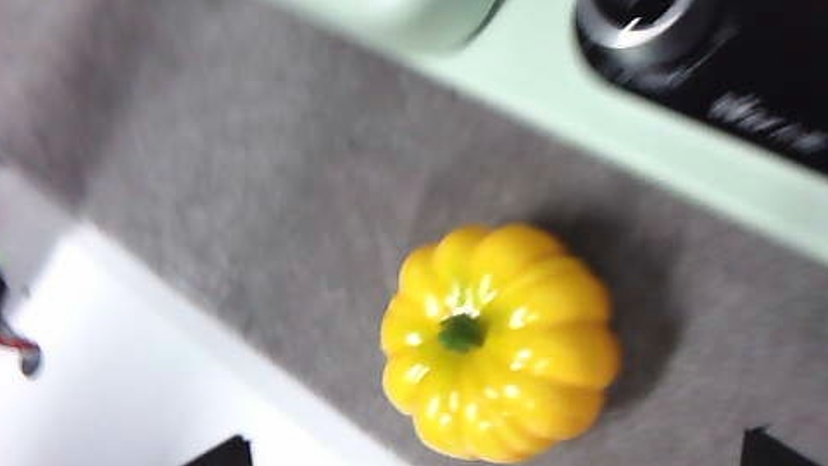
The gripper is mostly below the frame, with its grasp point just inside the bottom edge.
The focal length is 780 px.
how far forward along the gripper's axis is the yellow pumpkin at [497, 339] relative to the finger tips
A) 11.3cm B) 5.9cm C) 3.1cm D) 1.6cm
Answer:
A
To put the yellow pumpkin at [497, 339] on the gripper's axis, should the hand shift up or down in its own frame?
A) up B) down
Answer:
B
